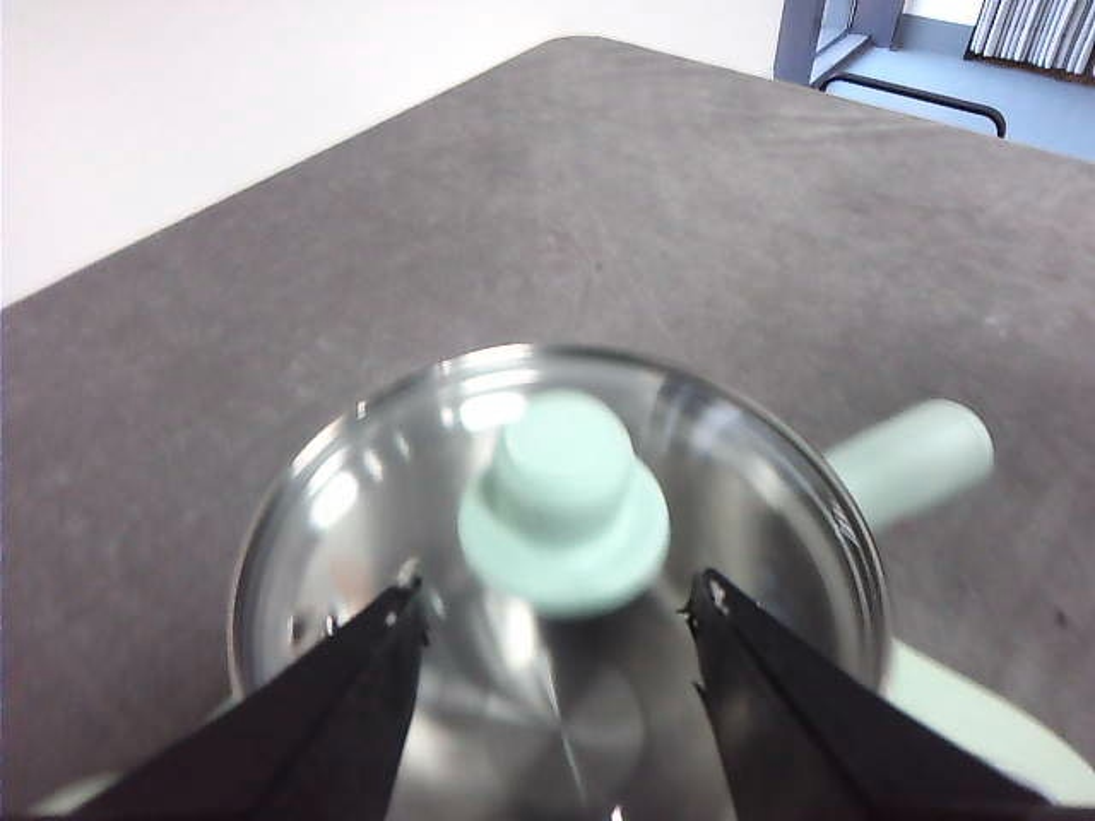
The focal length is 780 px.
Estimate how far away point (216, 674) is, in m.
0.328
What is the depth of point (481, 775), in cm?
20.4
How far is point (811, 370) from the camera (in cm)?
46.6
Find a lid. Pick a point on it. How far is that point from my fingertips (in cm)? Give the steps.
Where the fingertips would meet: at (566, 598), depth ≈ 12.3 cm
Lid: at (544, 717), depth ≈ 21.4 cm
Ahead = object depth - fingertip depth = 21.4 - 12.3 = 9.1 cm
Right of the fingertips ≈ -0.5 cm
Down from the fingertips ≈ 5.5 cm
Straight-line distance = √(ahead² + right² + down²) = √(9.1² + (-0.5)² + 5.5²) = 10.6 cm
